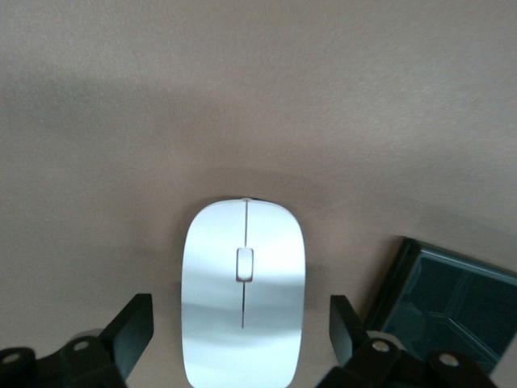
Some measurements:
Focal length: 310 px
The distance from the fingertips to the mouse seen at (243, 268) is 4cm.
